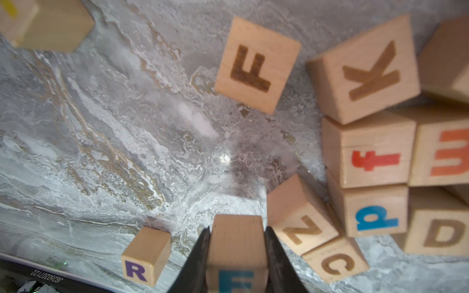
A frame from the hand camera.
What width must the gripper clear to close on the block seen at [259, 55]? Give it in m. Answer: 0.029 meters
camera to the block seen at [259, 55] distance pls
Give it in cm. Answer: 6.9 centimeters
